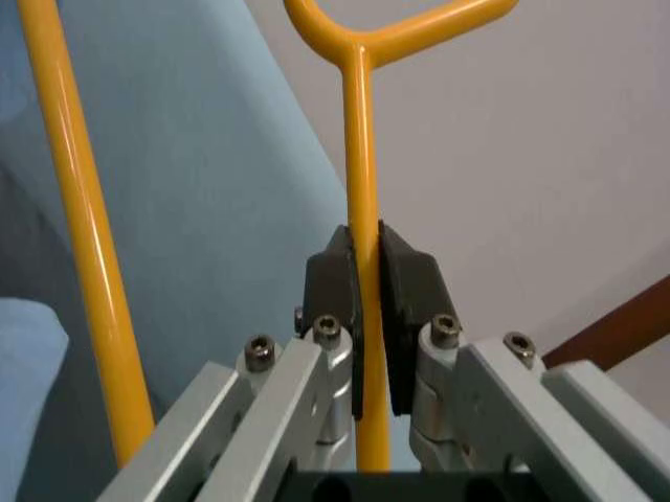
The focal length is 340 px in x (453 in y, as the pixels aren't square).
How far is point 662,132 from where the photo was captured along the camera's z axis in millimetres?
525

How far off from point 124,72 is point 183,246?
0.203 meters

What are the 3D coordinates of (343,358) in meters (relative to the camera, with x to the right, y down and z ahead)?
(0.003, 0.019, 0.084)

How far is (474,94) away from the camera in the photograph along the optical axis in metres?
0.545

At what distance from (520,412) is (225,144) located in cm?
48.3

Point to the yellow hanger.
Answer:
(358,157)

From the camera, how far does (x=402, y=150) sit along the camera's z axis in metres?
0.575

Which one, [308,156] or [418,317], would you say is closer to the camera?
[418,317]

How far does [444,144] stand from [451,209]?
0.272 feet

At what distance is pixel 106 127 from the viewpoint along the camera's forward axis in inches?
19.40

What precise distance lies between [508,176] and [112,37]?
24.55 inches

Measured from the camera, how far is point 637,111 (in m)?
0.523

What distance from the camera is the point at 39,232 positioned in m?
0.465

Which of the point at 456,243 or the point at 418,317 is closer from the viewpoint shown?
the point at 418,317

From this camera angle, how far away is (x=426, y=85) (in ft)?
1.819

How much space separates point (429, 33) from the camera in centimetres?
14.2

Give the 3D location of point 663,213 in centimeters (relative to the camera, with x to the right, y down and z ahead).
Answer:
(53.6, -4.8, 54.4)
